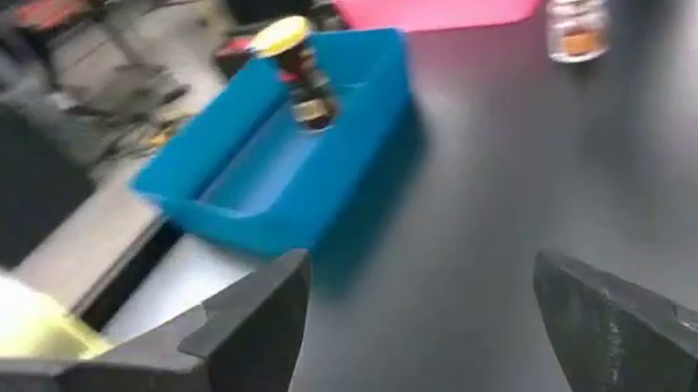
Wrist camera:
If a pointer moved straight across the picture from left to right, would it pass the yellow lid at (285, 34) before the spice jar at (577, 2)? yes
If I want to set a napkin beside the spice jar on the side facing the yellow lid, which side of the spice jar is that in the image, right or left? left
